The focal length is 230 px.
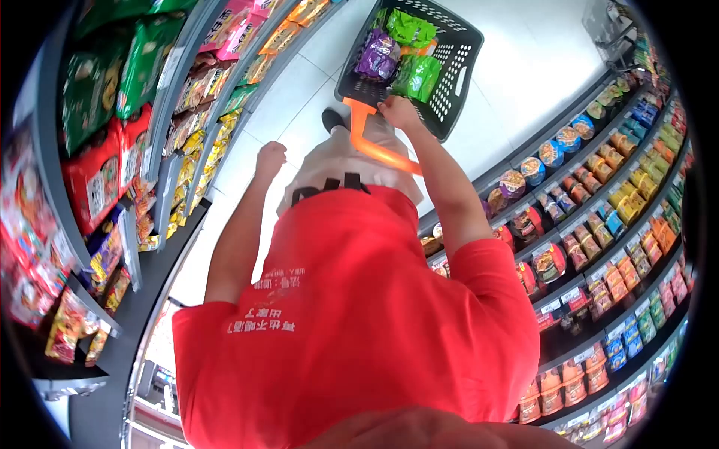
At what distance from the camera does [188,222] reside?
4.593 ft

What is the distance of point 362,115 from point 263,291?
49.5 cm

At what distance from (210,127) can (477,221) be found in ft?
3.22

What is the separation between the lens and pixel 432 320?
198 millimetres

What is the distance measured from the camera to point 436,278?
25.2 centimetres

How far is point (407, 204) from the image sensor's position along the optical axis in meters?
0.53

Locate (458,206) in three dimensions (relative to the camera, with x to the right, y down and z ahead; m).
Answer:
(0.186, -0.027, 0.354)

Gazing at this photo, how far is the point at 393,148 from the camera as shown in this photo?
1.885 feet

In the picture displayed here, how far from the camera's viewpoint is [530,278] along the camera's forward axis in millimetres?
829

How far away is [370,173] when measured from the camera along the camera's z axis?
1.857 ft

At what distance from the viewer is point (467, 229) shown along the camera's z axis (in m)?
0.33

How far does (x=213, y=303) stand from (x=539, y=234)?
142.0 centimetres

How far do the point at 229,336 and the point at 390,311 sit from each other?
0.17m

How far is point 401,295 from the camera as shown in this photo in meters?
0.23

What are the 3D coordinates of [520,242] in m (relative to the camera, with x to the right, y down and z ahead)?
(1.176, 0.135, 1.237)

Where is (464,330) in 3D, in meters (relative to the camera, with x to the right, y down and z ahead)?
(0.113, 0.104, 0.183)

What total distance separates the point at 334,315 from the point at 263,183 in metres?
0.35

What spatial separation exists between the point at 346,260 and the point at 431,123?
64.3cm
